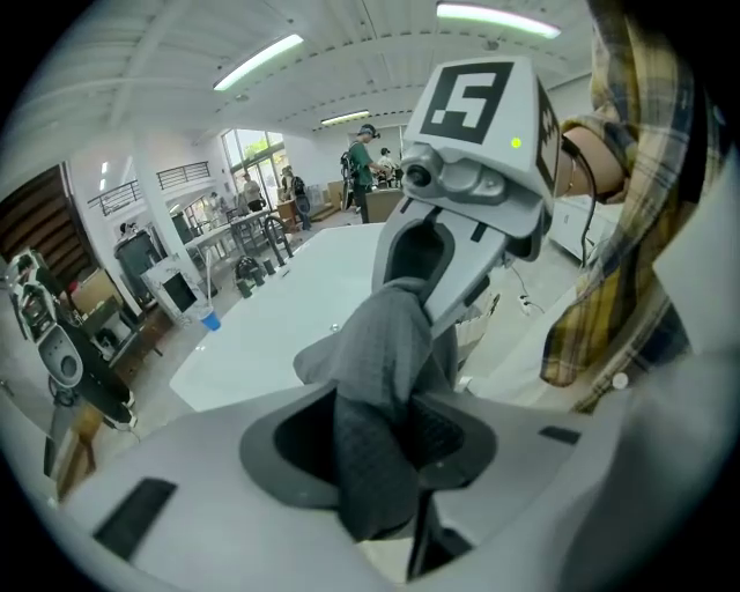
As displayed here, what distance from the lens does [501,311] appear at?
111.0 cm

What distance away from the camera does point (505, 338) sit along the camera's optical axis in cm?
93.9

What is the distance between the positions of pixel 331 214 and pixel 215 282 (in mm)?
4041

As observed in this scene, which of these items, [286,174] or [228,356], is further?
[286,174]

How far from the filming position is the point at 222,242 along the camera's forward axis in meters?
2.408

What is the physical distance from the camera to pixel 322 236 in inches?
52.10

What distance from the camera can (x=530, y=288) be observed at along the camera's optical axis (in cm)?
121.7

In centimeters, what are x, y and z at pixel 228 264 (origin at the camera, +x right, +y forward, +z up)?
(-232.8, 241.9, 48.9)

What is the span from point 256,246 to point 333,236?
7.829 ft

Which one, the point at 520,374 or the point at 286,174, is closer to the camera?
the point at 520,374

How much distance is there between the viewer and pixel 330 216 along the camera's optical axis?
4.930m

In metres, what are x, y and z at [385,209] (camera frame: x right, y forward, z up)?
(0.204, 1.935, 0.992)

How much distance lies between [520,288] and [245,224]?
12.963ft

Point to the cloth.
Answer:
[382, 399]

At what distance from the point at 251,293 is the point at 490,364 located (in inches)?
51.51

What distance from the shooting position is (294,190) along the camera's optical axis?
360.8cm

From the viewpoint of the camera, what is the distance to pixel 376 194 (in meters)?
1.838

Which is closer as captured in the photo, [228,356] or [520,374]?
[228,356]
